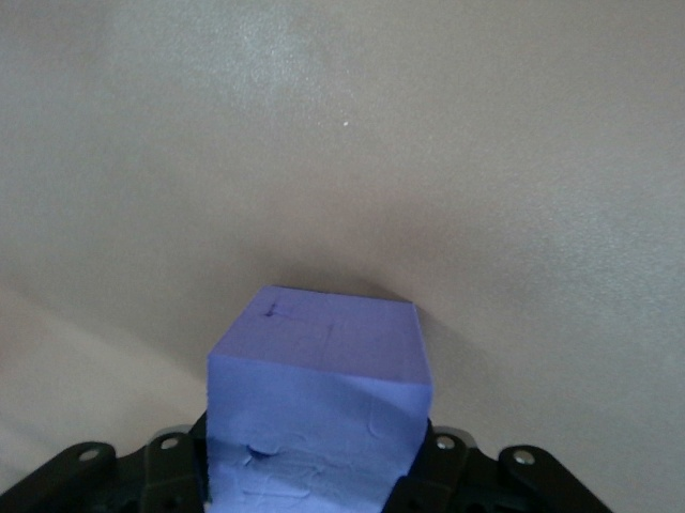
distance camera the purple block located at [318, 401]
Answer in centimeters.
10.6 cm from the camera.

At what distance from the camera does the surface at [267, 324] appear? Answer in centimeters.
About 12.5 cm from the camera.

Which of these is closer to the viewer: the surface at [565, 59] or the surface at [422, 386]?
The surface at [422, 386], by the look of it.

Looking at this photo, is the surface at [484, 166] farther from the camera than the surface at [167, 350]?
no

